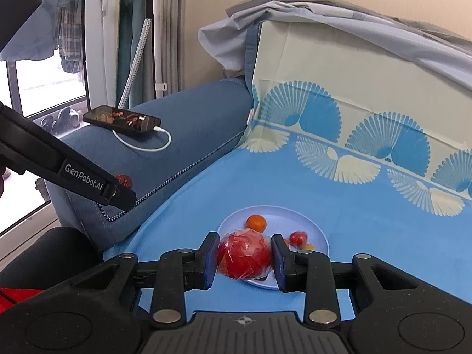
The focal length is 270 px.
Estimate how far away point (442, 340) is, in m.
0.039
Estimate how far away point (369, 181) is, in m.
0.691
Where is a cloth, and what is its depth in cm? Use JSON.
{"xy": [223, 38], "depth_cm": 83.4}
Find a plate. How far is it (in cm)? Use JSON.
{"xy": [282, 220], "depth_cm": 52.4}
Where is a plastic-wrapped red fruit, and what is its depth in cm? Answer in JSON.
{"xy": [244, 250], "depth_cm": 12.6}
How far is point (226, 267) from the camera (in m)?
0.127
